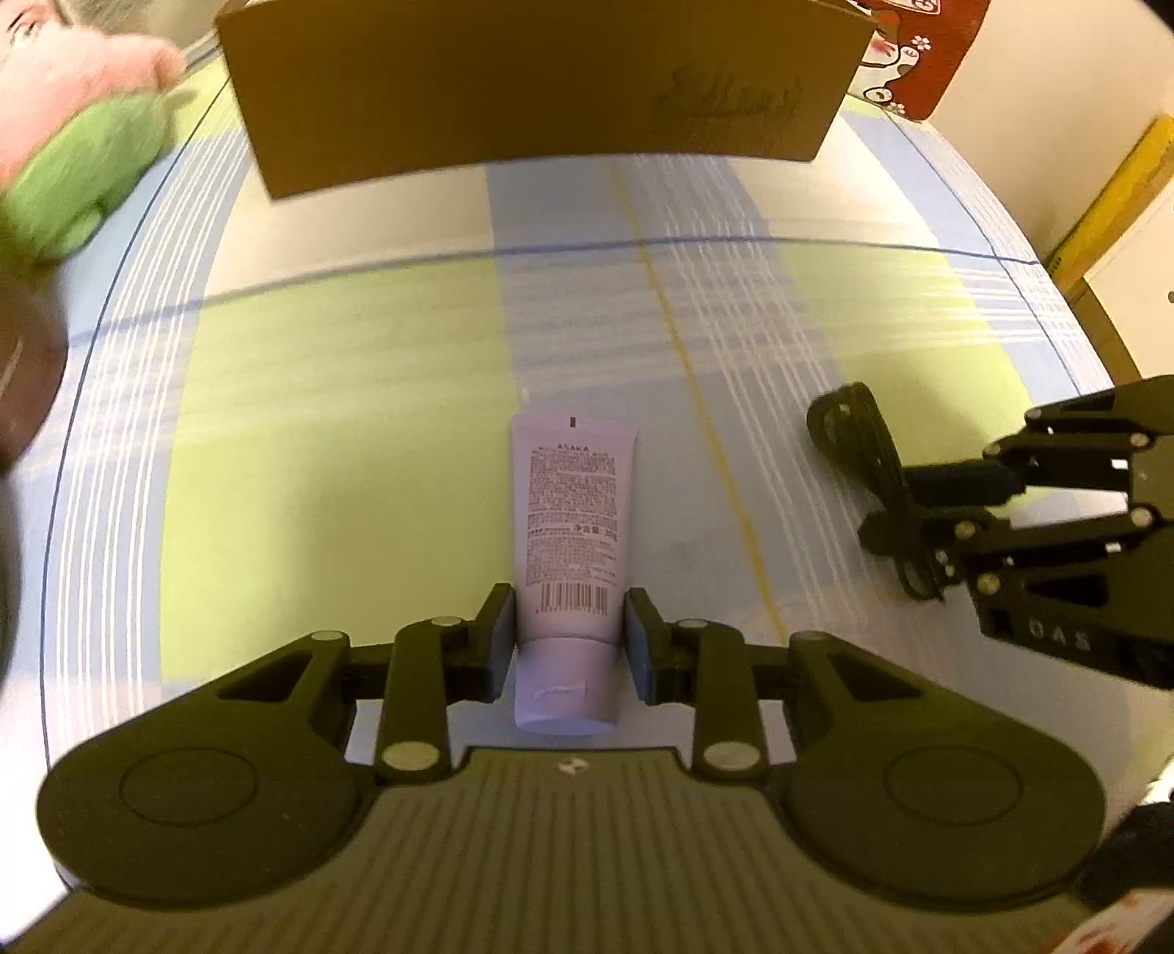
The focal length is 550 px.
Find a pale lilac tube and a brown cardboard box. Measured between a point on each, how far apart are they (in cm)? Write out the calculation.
Pale lilac tube: at (572, 465), depth: about 17.5 cm
Brown cardboard box: at (348, 91), depth: about 19.6 cm
Difference in the image plane: about 20.4 cm
Depth difference = 19.6 - 17.5 = 2.1 cm
Total distance = sqrt(difference in the image plane^2 + depth difference^2) = sqrt(20.4^2 + 2.1^2) = 20.5 cm
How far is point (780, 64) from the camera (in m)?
0.225
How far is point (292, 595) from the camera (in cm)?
16.4
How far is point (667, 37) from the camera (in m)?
0.205
